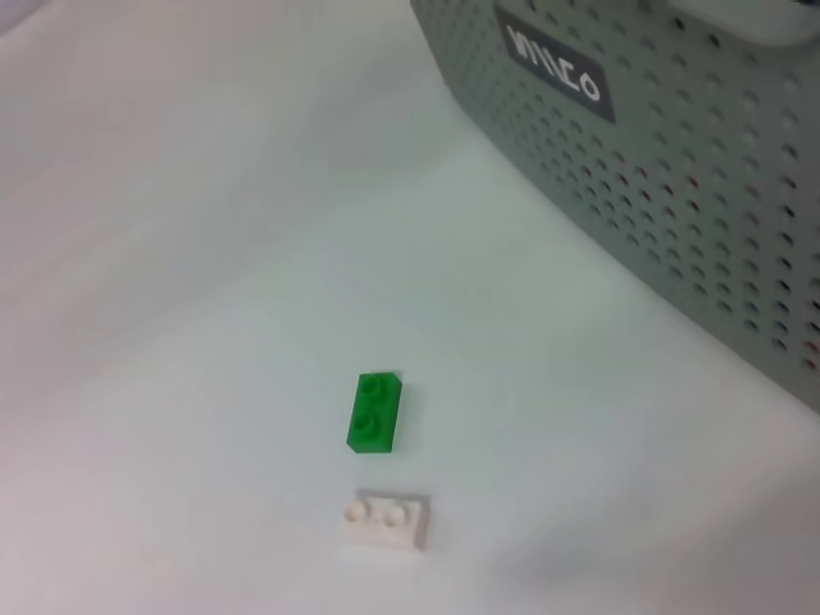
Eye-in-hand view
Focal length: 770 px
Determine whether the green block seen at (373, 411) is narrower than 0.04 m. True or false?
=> True
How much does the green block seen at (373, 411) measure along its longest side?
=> The estimated length of the green block seen at (373, 411) is 0.033 m.
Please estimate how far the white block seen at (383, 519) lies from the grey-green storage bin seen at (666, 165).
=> The white block seen at (383, 519) and the grey-green storage bin seen at (666, 165) are 0.154 m apart.
